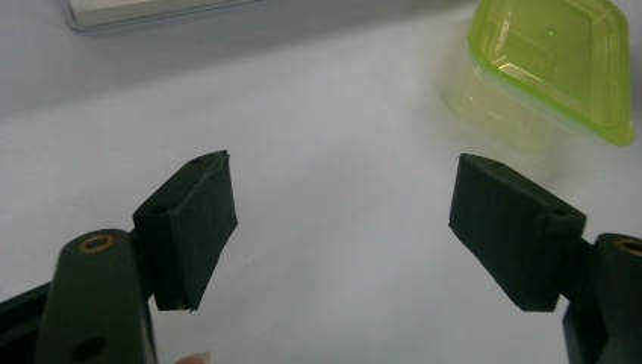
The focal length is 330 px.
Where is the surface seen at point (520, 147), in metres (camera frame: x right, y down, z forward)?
(0.144, -0.025, 0.236)

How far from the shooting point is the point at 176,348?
5.24 inches

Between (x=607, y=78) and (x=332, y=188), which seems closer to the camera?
(x=332, y=188)

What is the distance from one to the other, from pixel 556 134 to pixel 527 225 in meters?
0.223

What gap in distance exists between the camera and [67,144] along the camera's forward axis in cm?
15.7

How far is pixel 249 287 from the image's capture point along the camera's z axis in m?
0.150

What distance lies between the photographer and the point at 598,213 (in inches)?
8.93

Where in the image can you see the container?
(556,64)

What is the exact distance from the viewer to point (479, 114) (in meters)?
0.240

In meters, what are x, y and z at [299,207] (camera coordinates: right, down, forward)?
(-0.012, 0.013, 0.174)

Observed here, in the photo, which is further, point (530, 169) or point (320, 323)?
point (530, 169)

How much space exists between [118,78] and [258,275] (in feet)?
0.435

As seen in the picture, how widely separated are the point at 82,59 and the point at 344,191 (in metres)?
0.162

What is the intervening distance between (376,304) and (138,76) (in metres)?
0.177

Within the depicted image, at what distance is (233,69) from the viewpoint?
202 mm

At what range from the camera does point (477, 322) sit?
0.171 metres

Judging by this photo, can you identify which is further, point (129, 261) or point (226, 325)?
point (226, 325)

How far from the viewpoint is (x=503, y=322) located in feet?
0.572
